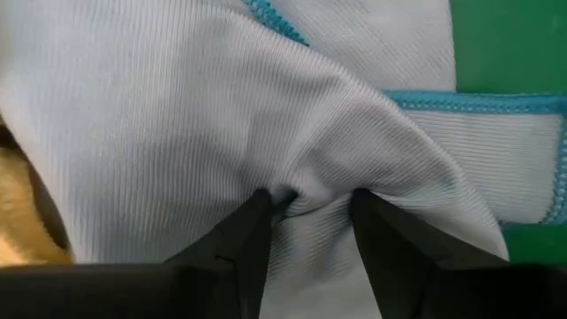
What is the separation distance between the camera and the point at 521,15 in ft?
0.30

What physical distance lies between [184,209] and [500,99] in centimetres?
11.6

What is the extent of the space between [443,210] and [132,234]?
11.0 cm

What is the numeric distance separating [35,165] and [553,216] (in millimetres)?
181

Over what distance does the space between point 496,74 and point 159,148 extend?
0.12m

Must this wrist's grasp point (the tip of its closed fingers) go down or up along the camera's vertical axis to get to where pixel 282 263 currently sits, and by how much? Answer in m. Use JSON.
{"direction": "down", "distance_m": 0.021}

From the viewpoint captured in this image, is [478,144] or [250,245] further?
[478,144]

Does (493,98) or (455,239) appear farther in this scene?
(493,98)

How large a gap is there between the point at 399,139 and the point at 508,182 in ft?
0.14

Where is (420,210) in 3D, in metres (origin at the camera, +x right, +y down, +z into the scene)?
(0.047, 0.017, 0.098)

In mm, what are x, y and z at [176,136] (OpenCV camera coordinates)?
(-36, -8, 99)

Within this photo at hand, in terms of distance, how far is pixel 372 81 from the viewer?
0.324 ft

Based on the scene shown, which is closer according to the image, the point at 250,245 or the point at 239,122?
the point at 250,245

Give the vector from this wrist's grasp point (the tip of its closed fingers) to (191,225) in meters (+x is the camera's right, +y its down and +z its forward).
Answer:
(-0.045, 0.007, 0.000)

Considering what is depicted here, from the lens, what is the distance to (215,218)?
0.363 feet

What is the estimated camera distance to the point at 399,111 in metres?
0.09

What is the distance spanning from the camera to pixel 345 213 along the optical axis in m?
0.11

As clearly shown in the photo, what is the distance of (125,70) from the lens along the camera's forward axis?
0.310 ft

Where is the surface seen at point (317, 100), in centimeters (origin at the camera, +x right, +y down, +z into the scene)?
(1.2, -1.9, 9.4)

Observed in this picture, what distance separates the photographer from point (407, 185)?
3.92 inches

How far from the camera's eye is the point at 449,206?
9.6 centimetres

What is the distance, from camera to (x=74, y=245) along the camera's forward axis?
10.2cm

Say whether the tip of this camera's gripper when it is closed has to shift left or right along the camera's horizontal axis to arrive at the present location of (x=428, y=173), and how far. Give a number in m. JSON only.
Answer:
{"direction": "right", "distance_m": 0.038}

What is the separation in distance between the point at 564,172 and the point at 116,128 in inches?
6.03

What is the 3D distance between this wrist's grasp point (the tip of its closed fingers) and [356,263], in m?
0.03
